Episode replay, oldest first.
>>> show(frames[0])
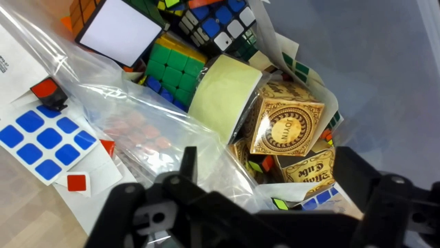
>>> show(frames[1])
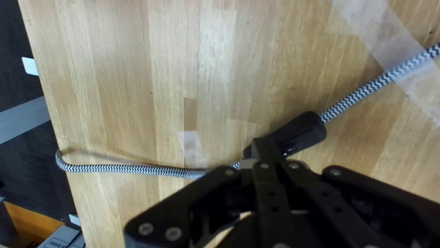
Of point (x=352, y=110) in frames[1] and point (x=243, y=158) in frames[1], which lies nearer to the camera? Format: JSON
{"answer": "point (x=352, y=110) in frames[1]"}
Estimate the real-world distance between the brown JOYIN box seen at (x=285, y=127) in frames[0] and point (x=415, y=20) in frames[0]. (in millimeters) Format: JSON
{"answer_mm": 116}
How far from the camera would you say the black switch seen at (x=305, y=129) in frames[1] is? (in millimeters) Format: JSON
{"answer_mm": 158}
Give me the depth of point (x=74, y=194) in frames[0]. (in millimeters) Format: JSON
{"answer_mm": 224}
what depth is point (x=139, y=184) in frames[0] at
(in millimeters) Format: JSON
{"answer_mm": 111}
